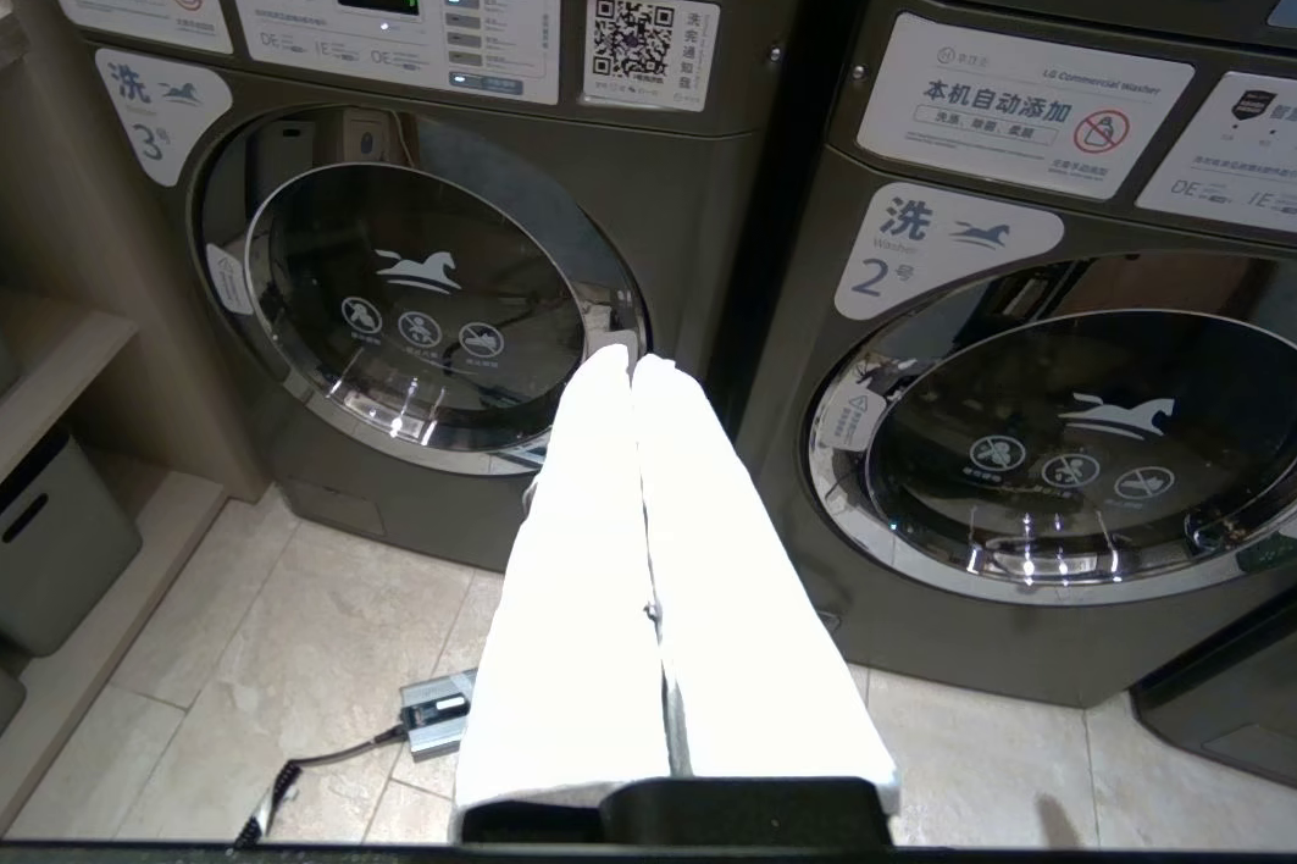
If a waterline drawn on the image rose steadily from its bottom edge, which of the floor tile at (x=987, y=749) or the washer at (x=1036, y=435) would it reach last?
the washer

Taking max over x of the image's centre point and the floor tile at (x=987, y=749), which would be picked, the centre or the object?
the object

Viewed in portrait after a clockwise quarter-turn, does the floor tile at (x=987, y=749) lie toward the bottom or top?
bottom

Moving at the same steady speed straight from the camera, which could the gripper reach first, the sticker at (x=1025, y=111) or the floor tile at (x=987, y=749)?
the sticker

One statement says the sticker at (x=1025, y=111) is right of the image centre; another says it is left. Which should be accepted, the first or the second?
the first

